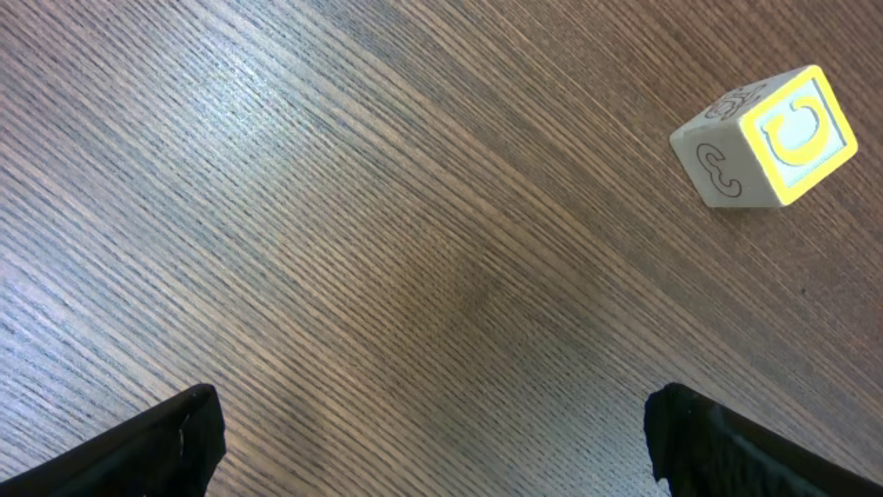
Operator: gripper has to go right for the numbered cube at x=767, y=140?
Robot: Yes.
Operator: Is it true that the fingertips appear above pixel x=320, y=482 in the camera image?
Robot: Yes.
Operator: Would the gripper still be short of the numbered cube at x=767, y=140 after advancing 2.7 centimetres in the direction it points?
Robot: Yes.
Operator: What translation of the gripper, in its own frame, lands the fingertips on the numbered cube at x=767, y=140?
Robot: 9.3 centimetres to the right / 4.4 centimetres up / 5.7 centimetres forward.
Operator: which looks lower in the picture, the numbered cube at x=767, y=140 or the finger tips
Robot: The finger tips.
